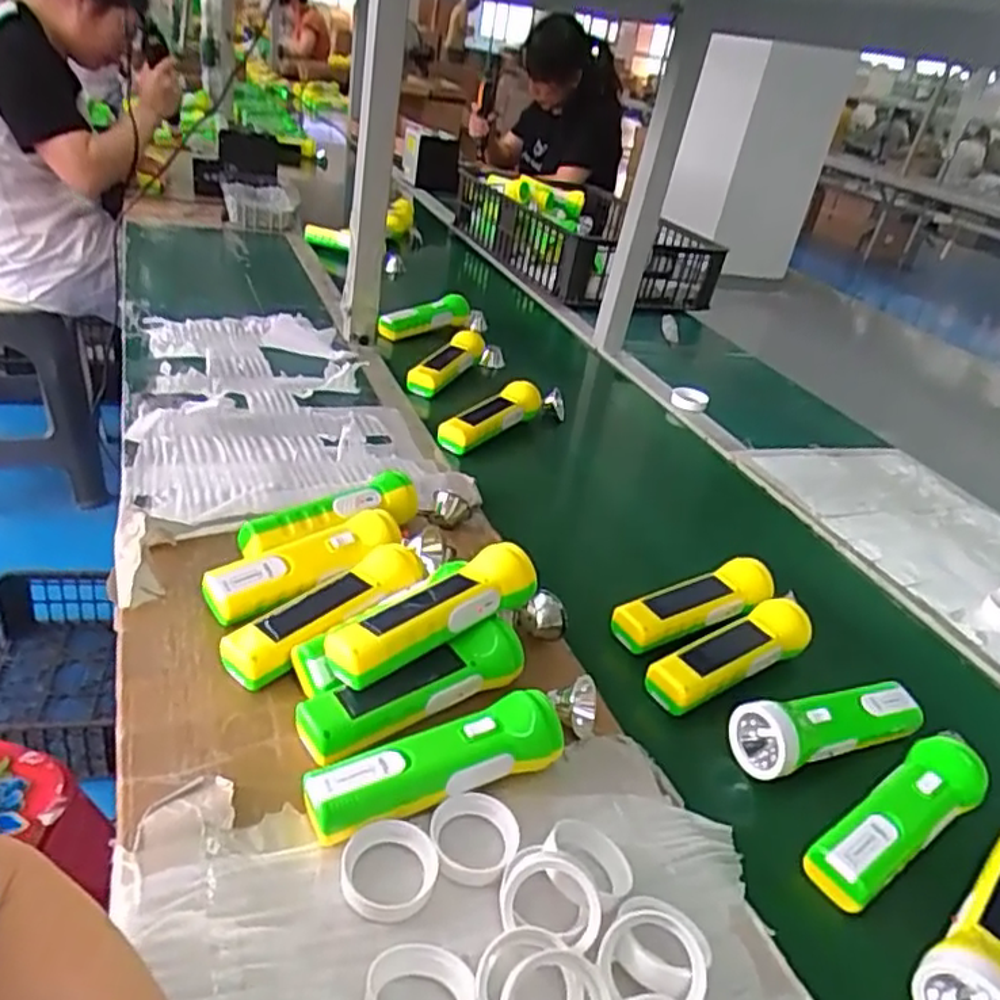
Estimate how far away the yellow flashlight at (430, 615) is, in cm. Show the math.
Endpoints: (328, 667), (532, 561)
Real size ~ 16.7 cm
Apparent size = sqrt((532 - 328)**2 + (667 - 561)**2) = 230 px
Focal length ~ 770 px
Distance = focal length * real size / apparent size = 770 * 16.7 / 230 = 55.9 cm
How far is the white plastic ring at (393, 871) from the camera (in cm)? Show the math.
Endpoints: (389, 820), (389, 924)
Real size ~ 6.0 cm
Apparent size = 924 - 820 = 104 px
Distance = focal length * real size / apparent size = 770 * 6.0 / 104 = 44.4 cm
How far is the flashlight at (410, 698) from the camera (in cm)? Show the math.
Endpoints: (300, 739), (521, 643)
Real size ~ 17.1 cm
Apparent size = sqrt((521 - 300)**2 + (739 - 643)**2) = 241 px
Distance = focal length * real size / apparent size = 770 * 17.1 / 241 = 54.6 cm
